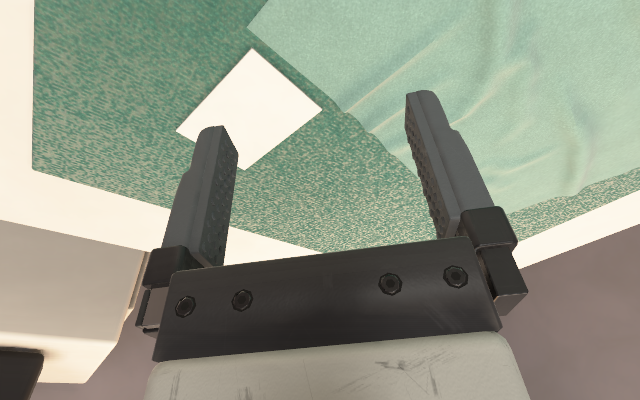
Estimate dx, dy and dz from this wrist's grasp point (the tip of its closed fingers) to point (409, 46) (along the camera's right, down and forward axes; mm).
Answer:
(79, -104, 152)

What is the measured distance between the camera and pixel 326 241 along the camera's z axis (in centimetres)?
55.6

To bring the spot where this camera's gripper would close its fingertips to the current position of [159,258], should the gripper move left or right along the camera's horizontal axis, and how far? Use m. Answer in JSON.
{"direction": "left", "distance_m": 0.042}

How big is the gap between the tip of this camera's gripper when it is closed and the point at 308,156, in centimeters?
26.0

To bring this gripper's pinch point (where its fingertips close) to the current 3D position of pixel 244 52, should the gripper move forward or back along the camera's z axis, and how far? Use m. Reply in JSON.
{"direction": "forward", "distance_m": 0.152}

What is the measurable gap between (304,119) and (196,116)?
11.0 cm

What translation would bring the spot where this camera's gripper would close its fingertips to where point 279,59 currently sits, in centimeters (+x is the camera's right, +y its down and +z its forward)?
(-3.4, -9.5, 15.8)

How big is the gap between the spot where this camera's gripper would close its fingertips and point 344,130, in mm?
235

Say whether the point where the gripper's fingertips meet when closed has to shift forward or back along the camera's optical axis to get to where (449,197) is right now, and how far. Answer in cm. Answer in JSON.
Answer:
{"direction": "back", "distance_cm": 3.9}

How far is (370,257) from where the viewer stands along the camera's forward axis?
70 mm

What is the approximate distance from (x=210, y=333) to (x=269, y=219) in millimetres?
429

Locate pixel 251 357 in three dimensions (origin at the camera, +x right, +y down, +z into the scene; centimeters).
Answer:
(-1.3, 3.0, 6.2)

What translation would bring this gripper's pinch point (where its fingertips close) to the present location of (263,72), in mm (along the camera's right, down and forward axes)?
(-49, -86, 165)

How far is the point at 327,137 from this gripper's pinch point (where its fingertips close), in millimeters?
239

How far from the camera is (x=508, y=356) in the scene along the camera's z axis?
0.06 m

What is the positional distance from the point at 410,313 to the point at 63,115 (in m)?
0.39

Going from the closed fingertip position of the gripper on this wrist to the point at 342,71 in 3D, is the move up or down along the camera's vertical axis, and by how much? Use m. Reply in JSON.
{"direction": "up", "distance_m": 0.089}

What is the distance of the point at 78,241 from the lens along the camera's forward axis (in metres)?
0.73

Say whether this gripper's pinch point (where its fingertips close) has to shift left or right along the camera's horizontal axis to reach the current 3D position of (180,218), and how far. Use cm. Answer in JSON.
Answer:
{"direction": "left", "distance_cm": 4.1}

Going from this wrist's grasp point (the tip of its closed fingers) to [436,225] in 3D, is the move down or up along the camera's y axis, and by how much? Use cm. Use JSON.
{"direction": "down", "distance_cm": 3.7}
